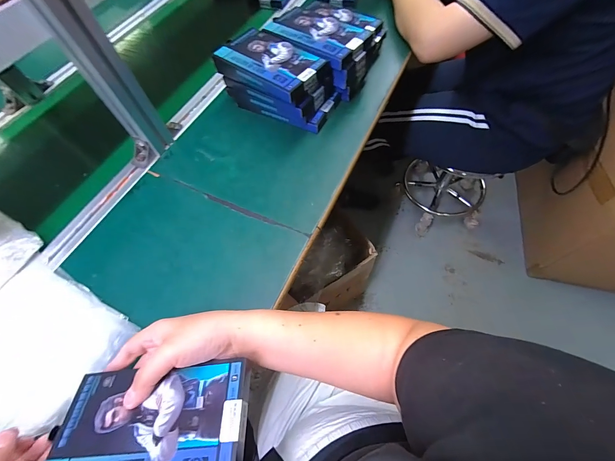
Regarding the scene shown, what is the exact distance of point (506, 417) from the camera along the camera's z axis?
12.6 centimetres

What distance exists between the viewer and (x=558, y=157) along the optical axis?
2.466 feet

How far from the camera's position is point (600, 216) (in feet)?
2.527

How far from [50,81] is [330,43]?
1.946 ft

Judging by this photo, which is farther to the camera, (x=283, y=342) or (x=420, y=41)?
(x=420, y=41)

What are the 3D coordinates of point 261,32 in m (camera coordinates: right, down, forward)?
(-0.077, -0.330, 0.463)

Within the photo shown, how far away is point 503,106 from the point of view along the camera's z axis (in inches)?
25.42

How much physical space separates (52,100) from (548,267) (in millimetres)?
1509

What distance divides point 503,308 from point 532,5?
0.901m

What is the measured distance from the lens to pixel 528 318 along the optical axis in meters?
0.952

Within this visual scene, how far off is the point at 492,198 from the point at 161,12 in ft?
4.357

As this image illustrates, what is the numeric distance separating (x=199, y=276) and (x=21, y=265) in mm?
242

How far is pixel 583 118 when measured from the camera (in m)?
0.671

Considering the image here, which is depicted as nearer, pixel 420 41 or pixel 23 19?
pixel 23 19

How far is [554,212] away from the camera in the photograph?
92.6cm

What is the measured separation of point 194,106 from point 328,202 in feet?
1.104

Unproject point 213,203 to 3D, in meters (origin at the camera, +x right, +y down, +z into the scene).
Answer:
(-0.141, -0.041, 0.415)

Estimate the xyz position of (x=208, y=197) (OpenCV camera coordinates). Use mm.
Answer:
(-150, -51, 420)

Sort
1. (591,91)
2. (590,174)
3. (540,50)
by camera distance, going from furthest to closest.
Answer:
(590,174) → (591,91) → (540,50)

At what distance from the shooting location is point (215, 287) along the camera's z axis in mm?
355

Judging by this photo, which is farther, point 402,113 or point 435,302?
point 435,302

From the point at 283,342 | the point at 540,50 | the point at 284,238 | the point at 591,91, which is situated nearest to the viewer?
the point at 283,342

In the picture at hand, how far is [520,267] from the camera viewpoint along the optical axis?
3.553 ft
